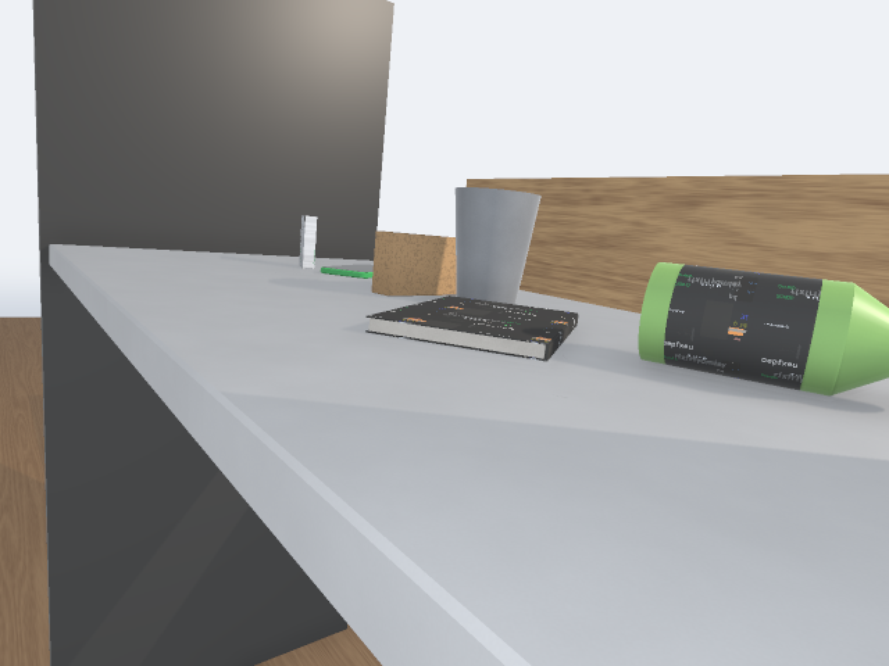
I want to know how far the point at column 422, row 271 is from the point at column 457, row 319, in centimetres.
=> 21.7
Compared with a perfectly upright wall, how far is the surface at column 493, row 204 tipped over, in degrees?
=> 6
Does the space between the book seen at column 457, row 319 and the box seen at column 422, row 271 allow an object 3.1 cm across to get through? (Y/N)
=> Y.
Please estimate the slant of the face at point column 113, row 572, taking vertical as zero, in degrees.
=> 0
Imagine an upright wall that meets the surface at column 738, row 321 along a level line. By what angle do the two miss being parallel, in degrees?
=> 9
